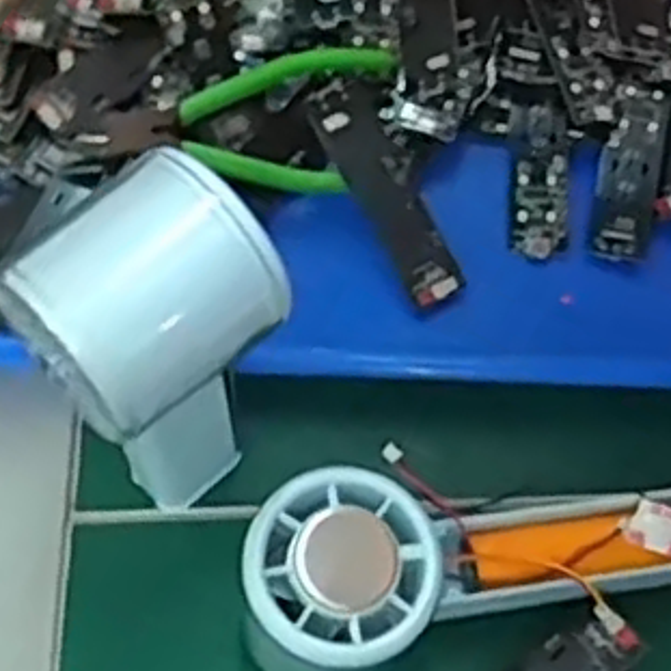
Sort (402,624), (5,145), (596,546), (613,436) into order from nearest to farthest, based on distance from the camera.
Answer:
(402,624)
(596,546)
(613,436)
(5,145)

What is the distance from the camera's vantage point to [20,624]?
46.1 cm

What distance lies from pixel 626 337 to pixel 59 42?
250mm

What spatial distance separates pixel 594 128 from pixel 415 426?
144 millimetres

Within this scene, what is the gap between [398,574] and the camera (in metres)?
0.35

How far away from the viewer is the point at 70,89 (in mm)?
477

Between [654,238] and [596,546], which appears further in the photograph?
[654,238]

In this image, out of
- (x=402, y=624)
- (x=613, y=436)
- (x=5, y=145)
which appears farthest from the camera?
(x=5, y=145)

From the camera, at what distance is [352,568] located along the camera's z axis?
35.3 centimetres

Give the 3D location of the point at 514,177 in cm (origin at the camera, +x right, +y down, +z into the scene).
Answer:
(7.1, -6.2, 47.3)

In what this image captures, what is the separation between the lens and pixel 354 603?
0.35 metres

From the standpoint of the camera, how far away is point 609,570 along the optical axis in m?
0.39

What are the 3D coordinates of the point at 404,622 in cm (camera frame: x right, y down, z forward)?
(2.0, 8.1, 34.8)

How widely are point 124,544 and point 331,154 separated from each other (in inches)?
6.31

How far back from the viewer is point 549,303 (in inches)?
17.75

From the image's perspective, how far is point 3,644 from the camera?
1.496 ft

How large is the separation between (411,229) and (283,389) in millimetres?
82

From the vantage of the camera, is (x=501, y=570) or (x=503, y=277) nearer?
(x=501, y=570)

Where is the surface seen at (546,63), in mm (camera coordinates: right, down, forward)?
(85, -110, 479)

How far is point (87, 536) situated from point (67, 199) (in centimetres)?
12.8

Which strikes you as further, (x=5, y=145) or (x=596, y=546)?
(x=5, y=145)

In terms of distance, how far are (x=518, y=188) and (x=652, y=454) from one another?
11.6cm

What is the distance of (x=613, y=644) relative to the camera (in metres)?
0.38
